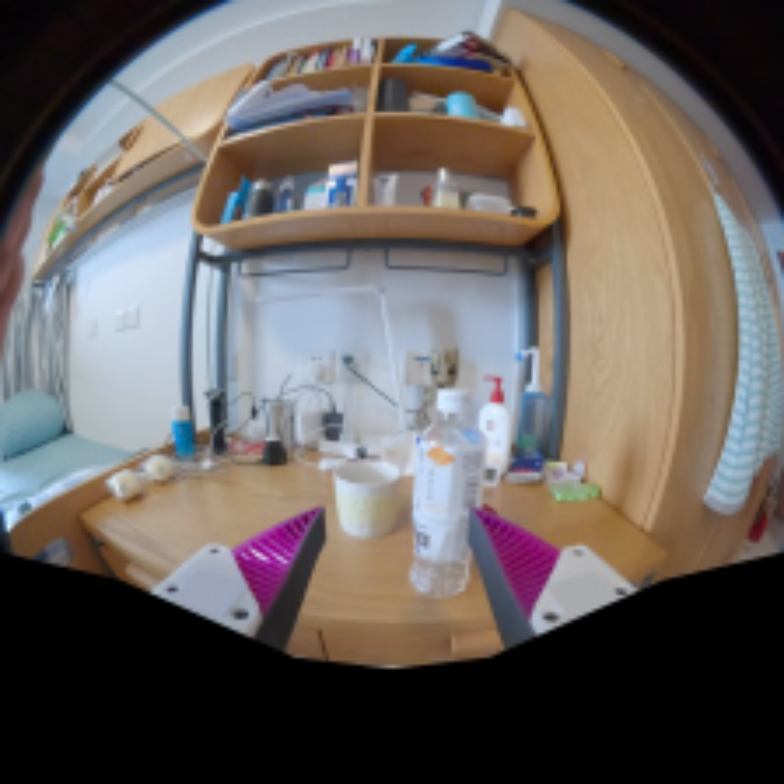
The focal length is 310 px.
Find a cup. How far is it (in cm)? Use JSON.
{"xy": [365, 498], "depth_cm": 34.8}
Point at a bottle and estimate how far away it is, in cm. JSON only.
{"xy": [446, 502], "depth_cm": 22.8}
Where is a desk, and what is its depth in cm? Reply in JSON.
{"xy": [211, 526], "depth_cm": 34.7}
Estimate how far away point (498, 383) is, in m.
0.559
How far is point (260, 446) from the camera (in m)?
0.712
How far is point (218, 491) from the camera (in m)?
0.459
